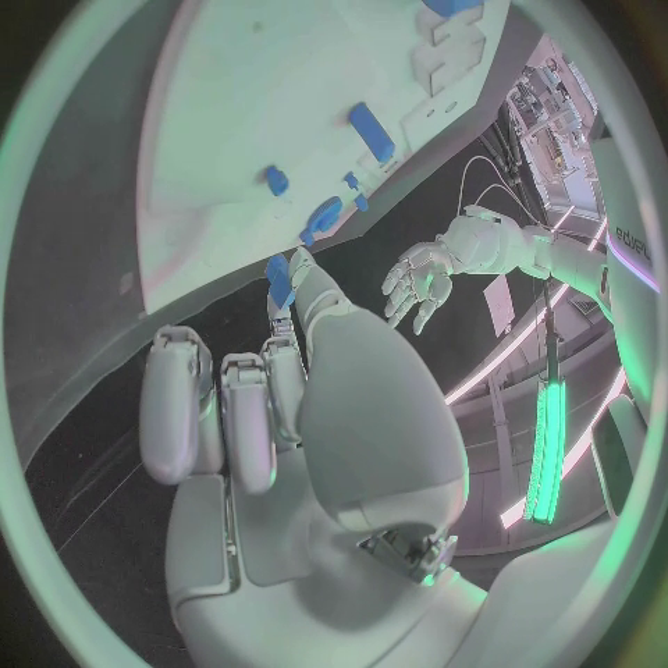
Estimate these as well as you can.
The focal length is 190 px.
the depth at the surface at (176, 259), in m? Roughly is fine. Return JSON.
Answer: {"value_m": 0.11}
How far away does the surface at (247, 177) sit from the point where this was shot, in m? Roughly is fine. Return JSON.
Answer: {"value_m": 0.10}
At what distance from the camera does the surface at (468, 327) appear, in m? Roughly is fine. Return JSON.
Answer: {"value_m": 1.01}
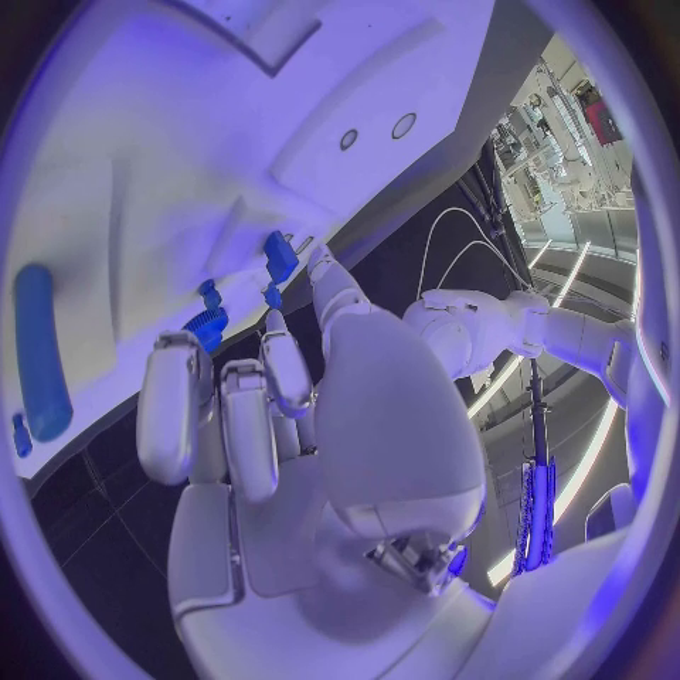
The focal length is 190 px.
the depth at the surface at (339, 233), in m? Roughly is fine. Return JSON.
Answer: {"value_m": 0.24}
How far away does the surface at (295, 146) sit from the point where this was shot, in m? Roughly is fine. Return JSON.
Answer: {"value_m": 0.08}
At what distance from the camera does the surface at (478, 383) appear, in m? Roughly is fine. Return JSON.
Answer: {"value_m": 1.01}
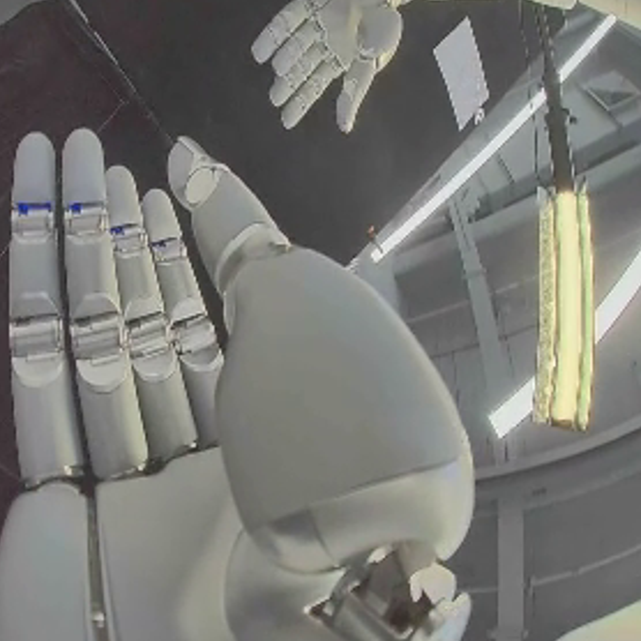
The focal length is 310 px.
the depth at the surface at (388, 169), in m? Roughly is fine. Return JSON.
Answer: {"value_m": 1.15}
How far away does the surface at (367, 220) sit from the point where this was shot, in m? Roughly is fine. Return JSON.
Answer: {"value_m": 1.23}
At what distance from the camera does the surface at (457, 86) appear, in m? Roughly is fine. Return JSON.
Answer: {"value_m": 1.06}
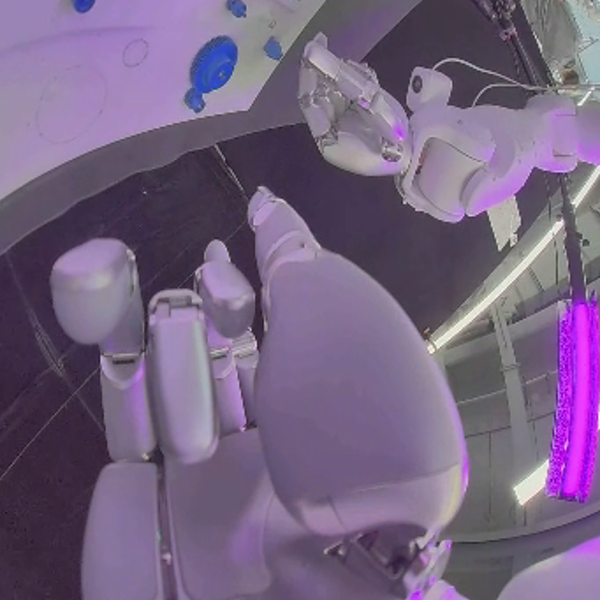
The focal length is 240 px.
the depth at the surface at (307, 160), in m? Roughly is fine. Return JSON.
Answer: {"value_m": 0.93}
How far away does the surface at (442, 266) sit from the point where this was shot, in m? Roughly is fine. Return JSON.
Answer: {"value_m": 1.03}
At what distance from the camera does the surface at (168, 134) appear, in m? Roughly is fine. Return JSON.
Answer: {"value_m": 0.25}
